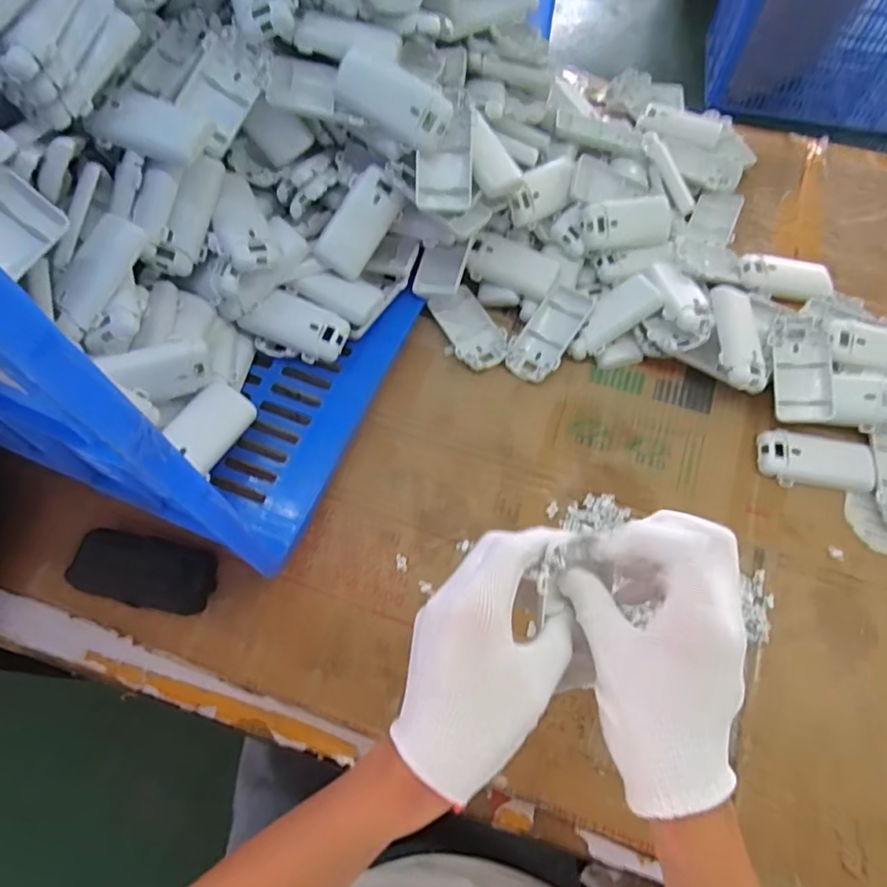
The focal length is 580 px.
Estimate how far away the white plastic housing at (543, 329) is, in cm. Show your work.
Endpoints: (575, 290), (520, 379)
Actual size ≈ 10.0 cm
Apparent size = √((575 - 520)² + (379 - 290)²) = 105 px
Depth = focal length × actual size / apparent size = 580 × 10.0 / 105 = 55.2 cm
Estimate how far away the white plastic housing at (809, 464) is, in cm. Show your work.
Endpoints: (756, 451), (874, 471)
Actual size ≈ 10.4 cm
Apparent size = √((874 - 756)² + (471 - 451)²) = 120 px
Depth = focal length × actual size / apparent size = 580 × 10.4 / 120 = 50.3 cm
